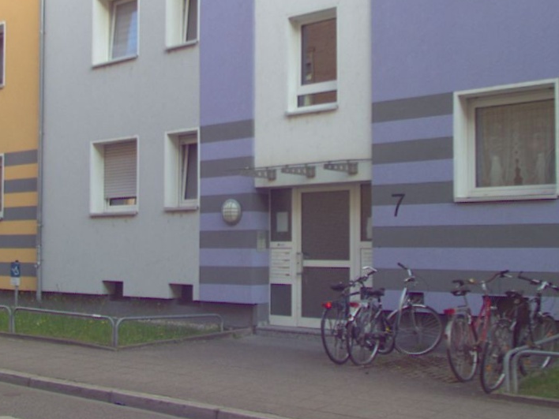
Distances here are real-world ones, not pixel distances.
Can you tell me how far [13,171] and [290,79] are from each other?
687 centimetres

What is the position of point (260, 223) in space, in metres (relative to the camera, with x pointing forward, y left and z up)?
(12.35, 0.33, -0.22)

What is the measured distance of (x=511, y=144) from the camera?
10425 millimetres

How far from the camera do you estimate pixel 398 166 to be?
10803 millimetres

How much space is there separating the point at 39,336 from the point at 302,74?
18.2 feet

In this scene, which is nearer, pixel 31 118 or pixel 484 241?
pixel 484 241

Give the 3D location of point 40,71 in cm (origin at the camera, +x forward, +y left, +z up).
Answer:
(1528, 477, 269)

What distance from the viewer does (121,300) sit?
46.8ft

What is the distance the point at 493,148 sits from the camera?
1056 cm

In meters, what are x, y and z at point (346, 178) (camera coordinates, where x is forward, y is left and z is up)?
(11.31, -0.91, 0.42)

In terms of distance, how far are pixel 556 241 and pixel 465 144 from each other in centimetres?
168

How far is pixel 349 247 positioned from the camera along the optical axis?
11.7m

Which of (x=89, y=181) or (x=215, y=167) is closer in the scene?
(x=215, y=167)

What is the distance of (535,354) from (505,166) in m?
3.04

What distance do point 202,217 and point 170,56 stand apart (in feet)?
9.16

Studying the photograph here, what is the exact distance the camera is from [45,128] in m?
15.3

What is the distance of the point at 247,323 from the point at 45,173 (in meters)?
5.56

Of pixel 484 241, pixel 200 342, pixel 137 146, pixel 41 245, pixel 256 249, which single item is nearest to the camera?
pixel 484 241

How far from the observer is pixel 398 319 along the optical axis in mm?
10147

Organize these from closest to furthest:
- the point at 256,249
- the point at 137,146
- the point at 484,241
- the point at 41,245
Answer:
the point at 484,241 → the point at 256,249 → the point at 137,146 → the point at 41,245

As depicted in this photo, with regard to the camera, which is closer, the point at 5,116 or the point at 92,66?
the point at 92,66

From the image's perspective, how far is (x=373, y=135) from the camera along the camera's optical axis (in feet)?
36.3

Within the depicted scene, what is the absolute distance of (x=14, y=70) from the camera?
15.9 metres
